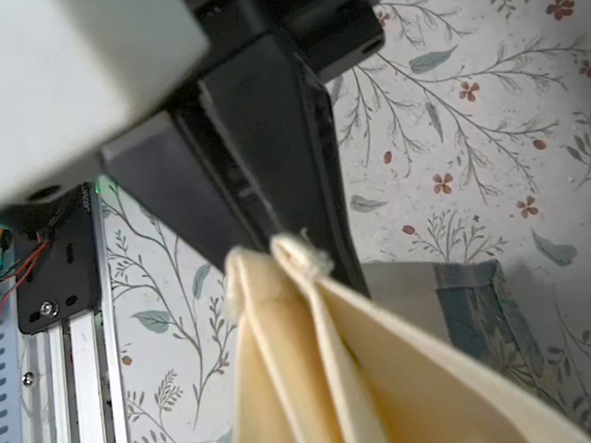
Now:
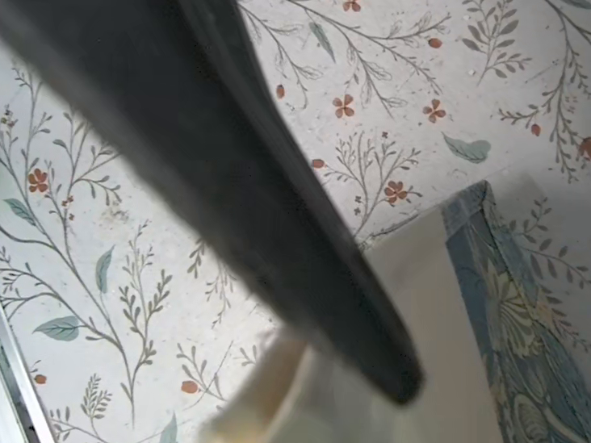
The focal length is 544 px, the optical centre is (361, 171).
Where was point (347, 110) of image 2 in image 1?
[445, 187]
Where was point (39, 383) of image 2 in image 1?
[125, 364]
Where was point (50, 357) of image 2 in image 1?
[139, 343]
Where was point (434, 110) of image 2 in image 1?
[528, 206]
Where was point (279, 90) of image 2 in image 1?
[386, 155]
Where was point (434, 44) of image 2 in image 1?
[539, 145]
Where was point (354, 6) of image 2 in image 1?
[470, 96]
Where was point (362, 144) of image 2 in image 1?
[453, 221]
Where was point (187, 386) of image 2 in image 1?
hidden
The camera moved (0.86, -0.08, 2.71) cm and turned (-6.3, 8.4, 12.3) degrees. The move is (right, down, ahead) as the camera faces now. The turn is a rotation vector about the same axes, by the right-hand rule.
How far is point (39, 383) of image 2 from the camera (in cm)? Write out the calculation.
Same point in image 1: (125, 364)
Lens distortion: small, but non-square pixels can throw off triangulation
Depth ≈ 35.1 cm
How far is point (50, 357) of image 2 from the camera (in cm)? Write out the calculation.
Same point in image 1: (139, 343)
Lens distortion: small, but non-square pixels can throw off triangulation
Depth ≈ 35.1 cm
